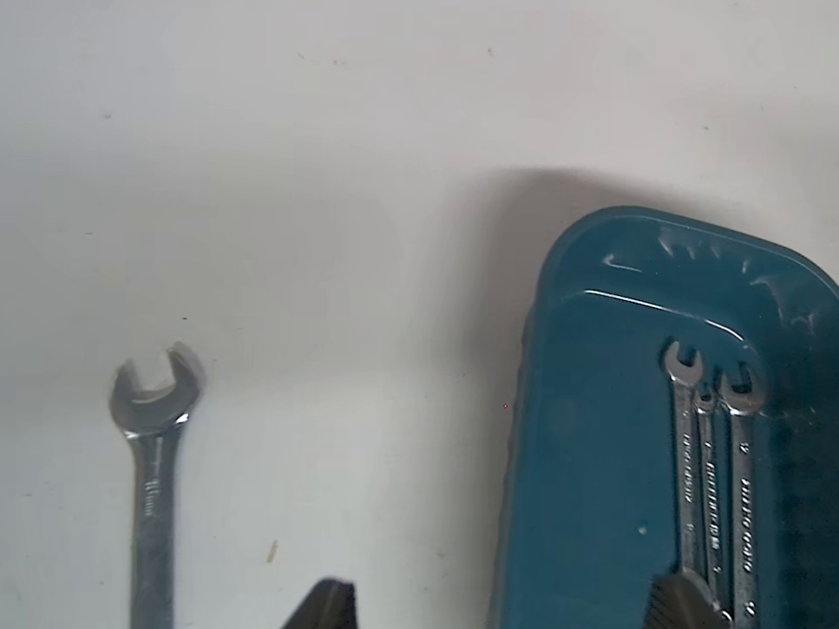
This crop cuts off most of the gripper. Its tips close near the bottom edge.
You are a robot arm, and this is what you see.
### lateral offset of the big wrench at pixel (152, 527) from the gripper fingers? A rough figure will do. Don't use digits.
Left fourteen centimetres.

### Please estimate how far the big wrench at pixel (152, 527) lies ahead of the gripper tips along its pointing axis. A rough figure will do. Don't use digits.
Ten centimetres.

